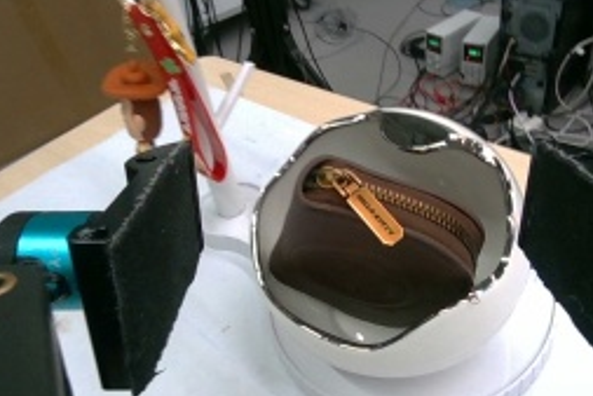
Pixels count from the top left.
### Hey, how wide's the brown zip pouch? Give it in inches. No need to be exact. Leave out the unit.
3

